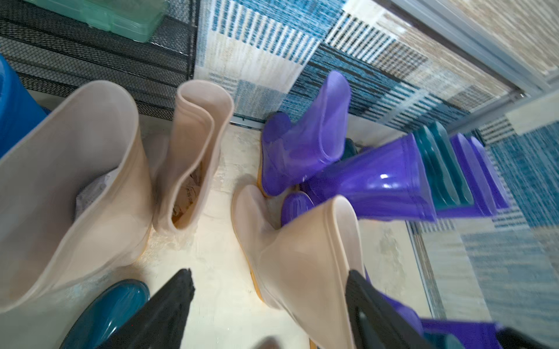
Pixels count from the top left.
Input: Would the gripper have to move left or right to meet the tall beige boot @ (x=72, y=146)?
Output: Left for the tall beige boot @ (x=72, y=146).
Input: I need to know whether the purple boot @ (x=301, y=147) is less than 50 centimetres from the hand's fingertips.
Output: Yes
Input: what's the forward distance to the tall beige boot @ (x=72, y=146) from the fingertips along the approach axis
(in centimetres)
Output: About 11.5 centimetres along the axis.
